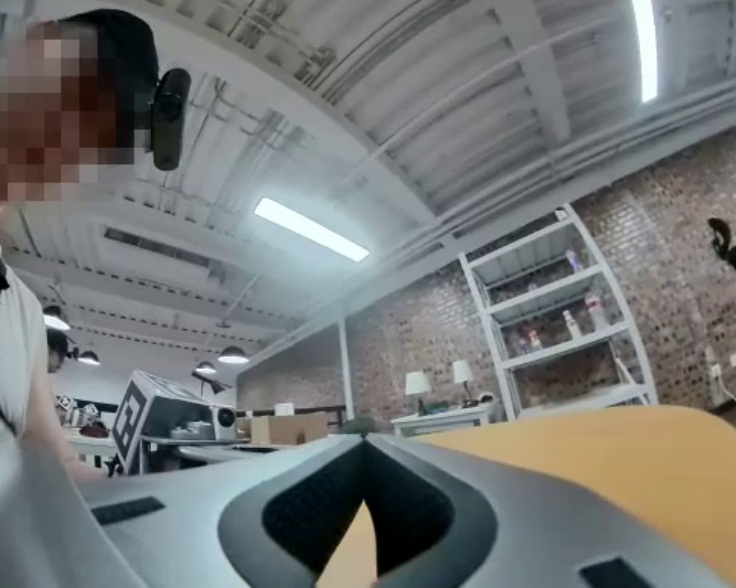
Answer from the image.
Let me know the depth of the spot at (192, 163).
5.3 feet.
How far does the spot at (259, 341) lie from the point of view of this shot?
16.2 feet.
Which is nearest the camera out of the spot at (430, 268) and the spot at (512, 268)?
The spot at (512, 268).
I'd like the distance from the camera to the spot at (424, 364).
8.1 feet.
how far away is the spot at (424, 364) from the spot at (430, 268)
3.8 feet.
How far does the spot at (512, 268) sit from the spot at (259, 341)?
16.6 feet.
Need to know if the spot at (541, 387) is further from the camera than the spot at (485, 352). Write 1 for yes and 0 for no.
0
